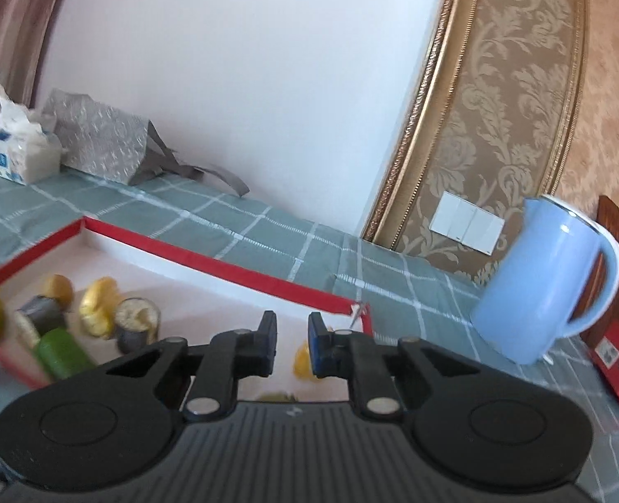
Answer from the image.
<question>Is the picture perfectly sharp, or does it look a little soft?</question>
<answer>The picture looks a little soft and lacks fine detail.</answer>
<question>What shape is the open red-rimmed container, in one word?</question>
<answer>Rectangular</answer>
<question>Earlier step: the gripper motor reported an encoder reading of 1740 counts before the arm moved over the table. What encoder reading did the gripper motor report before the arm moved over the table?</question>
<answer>The gripper motor reported 1740 counts.</answer>
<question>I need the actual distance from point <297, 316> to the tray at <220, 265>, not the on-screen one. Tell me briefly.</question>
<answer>Approximately 9.1 cm.</answer>
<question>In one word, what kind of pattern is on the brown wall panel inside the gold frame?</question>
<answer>Floral</answer>
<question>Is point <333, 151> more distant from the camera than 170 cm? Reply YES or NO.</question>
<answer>NO.</answer>
